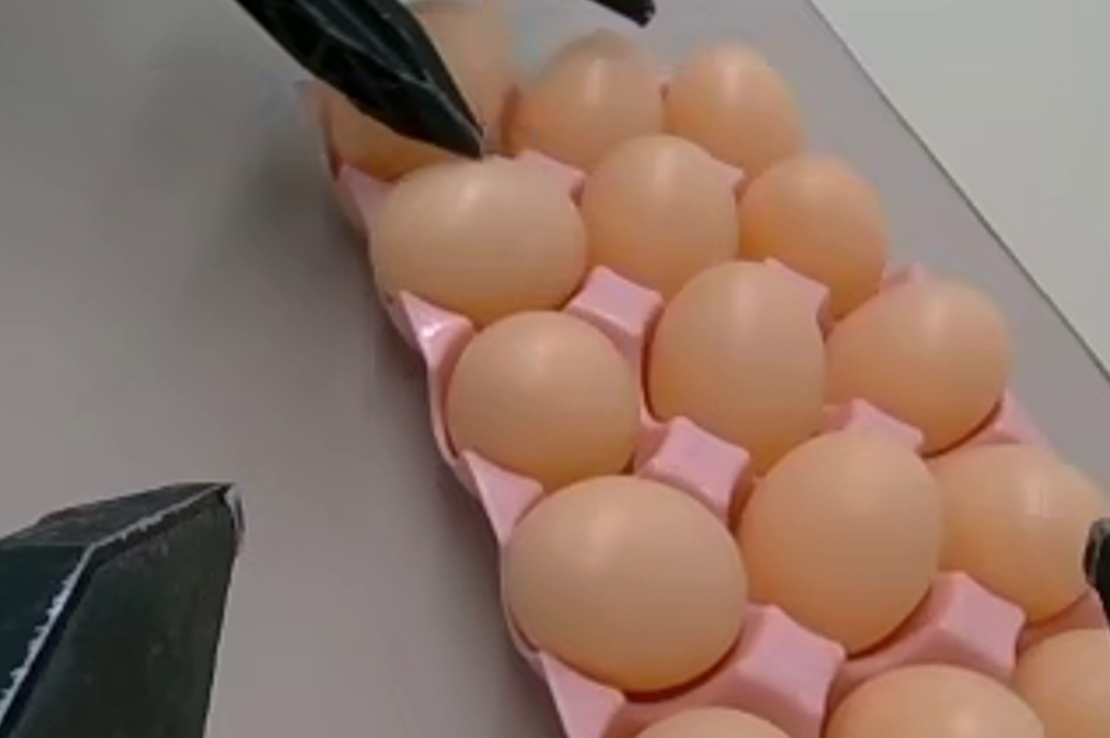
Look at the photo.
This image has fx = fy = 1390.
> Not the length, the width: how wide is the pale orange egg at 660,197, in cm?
3.6 cm.
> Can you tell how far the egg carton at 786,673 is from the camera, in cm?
25.0 cm.
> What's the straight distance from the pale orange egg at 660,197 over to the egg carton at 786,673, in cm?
12.2 cm.
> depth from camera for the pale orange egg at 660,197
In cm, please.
31.8 cm.
